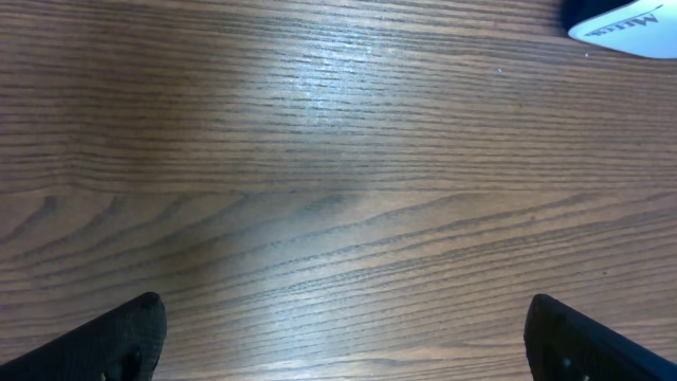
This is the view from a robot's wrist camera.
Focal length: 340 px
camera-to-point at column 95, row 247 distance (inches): 7
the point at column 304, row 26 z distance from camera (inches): 7
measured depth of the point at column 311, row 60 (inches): 7
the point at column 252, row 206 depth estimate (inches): 8
